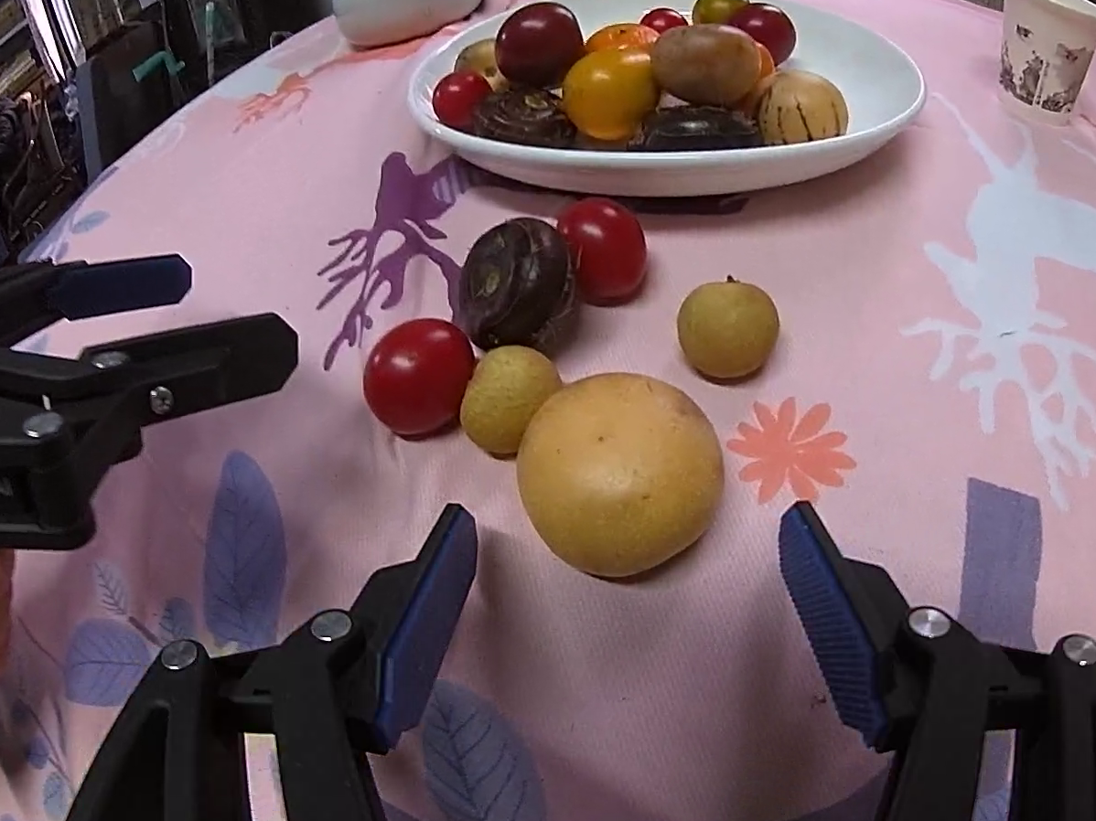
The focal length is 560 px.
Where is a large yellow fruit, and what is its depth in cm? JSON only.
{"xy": [620, 472], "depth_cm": 10.8}
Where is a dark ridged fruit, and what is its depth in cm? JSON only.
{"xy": [515, 284], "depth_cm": 14.7}
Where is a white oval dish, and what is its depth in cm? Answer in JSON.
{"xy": [867, 111], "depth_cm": 23.3}
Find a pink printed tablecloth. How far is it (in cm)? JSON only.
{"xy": [959, 367], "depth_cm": 15.1}
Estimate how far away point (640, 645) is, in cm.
11.3
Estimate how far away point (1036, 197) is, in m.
0.200
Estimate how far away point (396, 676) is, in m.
0.068
